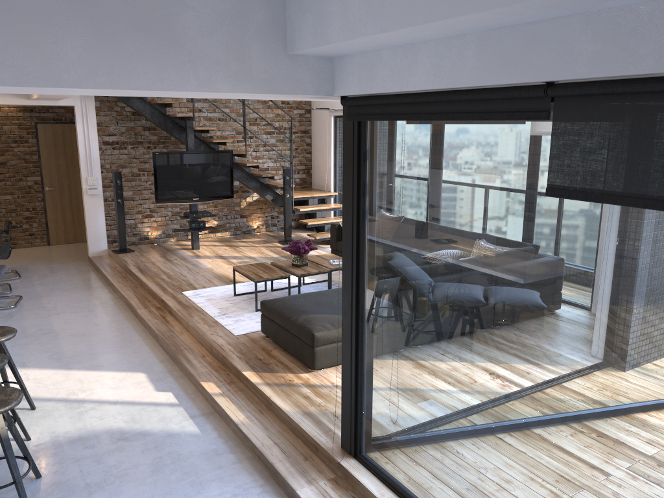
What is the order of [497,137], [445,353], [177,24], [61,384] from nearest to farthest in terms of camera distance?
[497,137]
[177,24]
[445,353]
[61,384]

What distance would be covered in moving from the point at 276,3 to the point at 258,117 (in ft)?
20.9

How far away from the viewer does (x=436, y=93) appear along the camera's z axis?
2.28m

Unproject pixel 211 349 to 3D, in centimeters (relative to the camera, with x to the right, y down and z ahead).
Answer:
(-108, 82, 514)

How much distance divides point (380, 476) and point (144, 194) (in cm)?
711

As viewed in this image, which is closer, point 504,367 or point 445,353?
point 504,367

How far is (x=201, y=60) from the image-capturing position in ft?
8.19

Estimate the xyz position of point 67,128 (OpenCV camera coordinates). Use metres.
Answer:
(-4.57, -2.24, 9.93)

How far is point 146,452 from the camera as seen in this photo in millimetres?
3794

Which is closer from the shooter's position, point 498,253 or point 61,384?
point 498,253

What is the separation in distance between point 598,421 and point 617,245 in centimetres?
62

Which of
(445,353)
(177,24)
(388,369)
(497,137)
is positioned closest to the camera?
(497,137)

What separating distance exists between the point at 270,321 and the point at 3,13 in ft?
11.2

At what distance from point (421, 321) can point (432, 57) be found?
3.94 ft

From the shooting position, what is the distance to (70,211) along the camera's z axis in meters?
10.2

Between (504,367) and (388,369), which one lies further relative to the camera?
(388,369)

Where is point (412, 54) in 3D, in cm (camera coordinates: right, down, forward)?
(32, -82, 233)

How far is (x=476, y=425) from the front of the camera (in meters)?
2.51

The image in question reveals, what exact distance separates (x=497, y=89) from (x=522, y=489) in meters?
1.56

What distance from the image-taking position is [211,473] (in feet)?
11.7

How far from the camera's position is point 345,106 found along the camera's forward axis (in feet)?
9.89

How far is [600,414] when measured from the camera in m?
1.97

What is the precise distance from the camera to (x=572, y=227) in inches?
77.9
